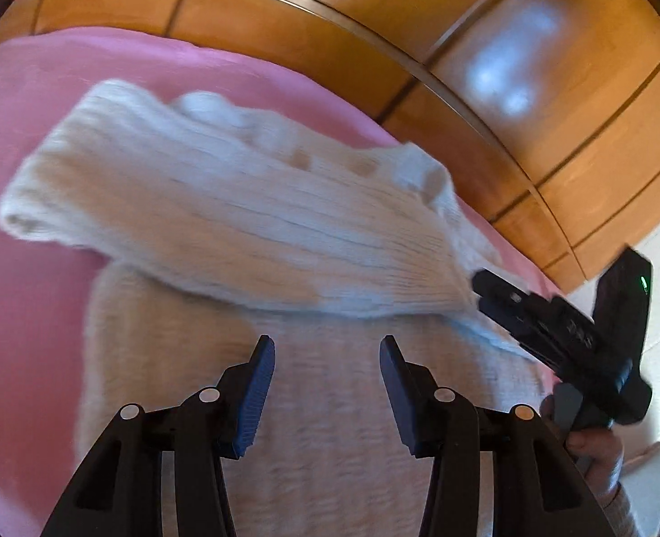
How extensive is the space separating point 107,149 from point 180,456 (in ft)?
0.575

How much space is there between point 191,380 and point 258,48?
0.437 metres

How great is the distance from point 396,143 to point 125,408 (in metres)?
0.472

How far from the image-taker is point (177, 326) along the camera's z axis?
0.108m

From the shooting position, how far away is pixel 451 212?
1.009ft

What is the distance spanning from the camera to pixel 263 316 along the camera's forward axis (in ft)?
0.439

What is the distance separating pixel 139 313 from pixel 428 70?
477 mm

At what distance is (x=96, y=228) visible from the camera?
3.87 inches

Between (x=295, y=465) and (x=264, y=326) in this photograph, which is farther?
(x=264, y=326)

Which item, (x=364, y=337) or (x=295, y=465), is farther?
(x=364, y=337)

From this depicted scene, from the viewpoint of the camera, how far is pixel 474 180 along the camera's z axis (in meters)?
0.504

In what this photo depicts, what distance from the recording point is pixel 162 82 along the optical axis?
0.626ft

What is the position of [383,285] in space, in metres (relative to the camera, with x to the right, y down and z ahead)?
(0.035, 0.011, 0.179)

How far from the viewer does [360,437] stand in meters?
0.124

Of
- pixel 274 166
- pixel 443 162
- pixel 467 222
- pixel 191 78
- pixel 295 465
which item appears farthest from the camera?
pixel 443 162

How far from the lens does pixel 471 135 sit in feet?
1.397

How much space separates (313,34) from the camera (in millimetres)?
302

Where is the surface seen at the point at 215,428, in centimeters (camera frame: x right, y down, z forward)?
(-3.1, 4.3, 6.2)

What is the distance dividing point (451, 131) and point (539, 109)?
200 mm

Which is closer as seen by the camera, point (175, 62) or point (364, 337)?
point (364, 337)

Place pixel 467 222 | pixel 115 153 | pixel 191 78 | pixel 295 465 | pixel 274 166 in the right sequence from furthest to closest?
1. pixel 467 222
2. pixel 191 78
3. pixel 274 166
4. pixel 115 153
5. pixel 295 465

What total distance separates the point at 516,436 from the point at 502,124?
537 millimetres

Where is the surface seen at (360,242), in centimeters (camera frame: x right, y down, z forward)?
(2.0, -1.8, 18.7)
